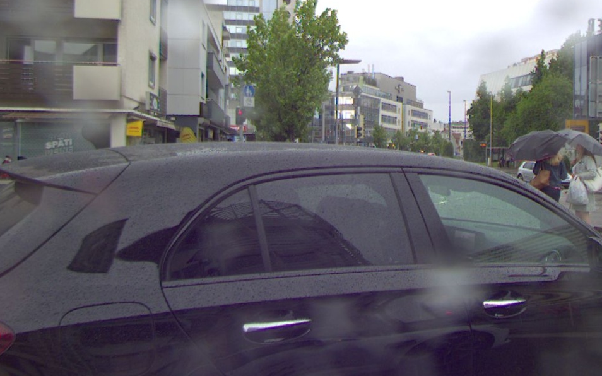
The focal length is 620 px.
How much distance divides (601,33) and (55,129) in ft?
60.8

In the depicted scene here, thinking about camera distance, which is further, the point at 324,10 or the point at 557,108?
the point at 557,108

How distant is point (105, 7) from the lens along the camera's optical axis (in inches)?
861

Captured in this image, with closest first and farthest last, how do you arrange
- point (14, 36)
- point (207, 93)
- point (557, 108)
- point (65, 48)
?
point (14, 36)
point (65, 48)
point (207, 93)
point (557, 108)

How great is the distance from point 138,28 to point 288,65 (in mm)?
8041

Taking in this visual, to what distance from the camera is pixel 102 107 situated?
73.6 ft

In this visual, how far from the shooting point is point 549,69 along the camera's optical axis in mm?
72337

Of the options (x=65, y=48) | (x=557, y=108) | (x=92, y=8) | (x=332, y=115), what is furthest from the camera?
(x=557, y=108)

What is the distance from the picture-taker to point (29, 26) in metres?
23.5

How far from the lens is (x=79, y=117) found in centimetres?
2244

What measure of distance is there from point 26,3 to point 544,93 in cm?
5641

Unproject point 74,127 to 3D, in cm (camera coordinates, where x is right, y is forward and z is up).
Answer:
(-796, 2252, 208)

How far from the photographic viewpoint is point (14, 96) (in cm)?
2228

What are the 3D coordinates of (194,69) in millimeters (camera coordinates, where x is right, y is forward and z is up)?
(-5529, 32334, 5966)

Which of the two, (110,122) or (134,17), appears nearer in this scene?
(110,122)

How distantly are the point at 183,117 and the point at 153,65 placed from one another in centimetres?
425

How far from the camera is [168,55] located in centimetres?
3219

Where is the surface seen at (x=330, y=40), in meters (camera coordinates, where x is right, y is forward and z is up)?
(1.52, 30.56, 7.12)

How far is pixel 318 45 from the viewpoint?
31418mm

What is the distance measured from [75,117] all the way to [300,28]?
12.8 meters

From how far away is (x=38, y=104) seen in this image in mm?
21966

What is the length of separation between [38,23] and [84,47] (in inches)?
69.7

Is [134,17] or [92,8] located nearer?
[92,8]
